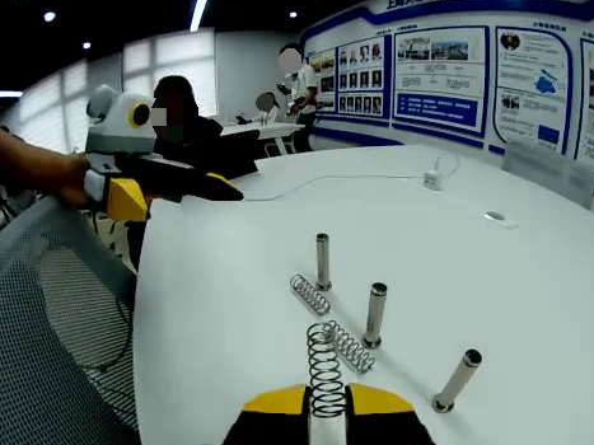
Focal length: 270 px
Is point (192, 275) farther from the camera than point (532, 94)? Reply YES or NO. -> NO
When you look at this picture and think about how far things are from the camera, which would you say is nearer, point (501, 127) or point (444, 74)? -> The nearer one is point (501, 127).
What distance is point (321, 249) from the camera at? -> It's roughly 0.247 m from the lens.
